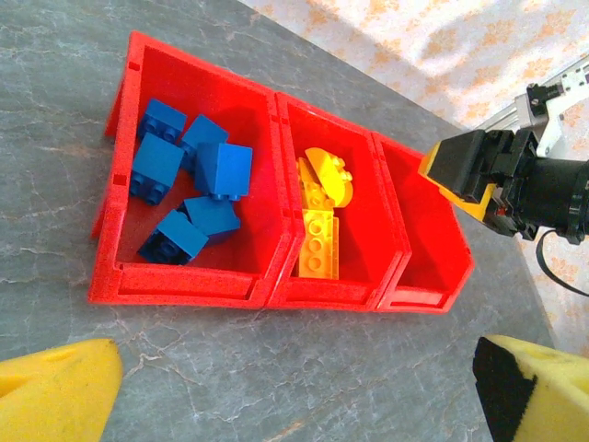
### Give me the depth of the spot at pixel x=269, y=18. (in cm) Format: JSON
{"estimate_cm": 51.4}

### The spot at pixel x=57, y=26 — depth, in cm? Format: JSON
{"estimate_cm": 31.0}

### What's the camera depth reading for the spot at pixel x=368, y=228, in cm? Format: JSON
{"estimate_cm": 35.0}

### Give me the range from the camera to the spot at pixel x=155, y=41. (in cm) Format: JSON
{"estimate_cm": 25.7}

